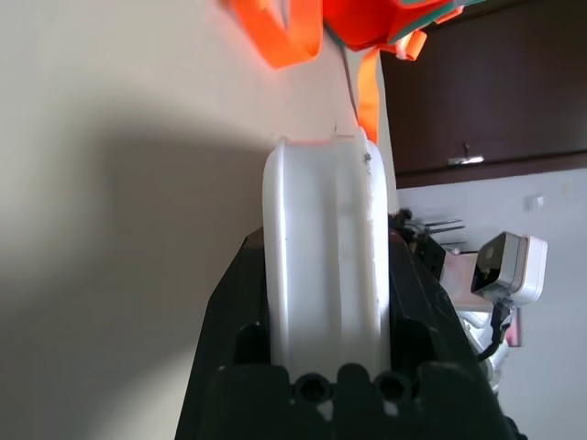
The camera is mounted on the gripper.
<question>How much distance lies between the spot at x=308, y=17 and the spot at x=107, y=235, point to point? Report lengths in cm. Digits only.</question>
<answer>21.8</answer>
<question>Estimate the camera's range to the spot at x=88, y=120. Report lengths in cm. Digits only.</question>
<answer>11.5</answer>
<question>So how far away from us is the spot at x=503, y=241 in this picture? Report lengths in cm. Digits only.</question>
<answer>25.3</answer>
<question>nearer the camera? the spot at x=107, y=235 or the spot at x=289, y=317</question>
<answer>spot at x=289, y=317</answer>
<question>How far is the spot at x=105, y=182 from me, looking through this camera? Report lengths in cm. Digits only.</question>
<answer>11.9</answer>
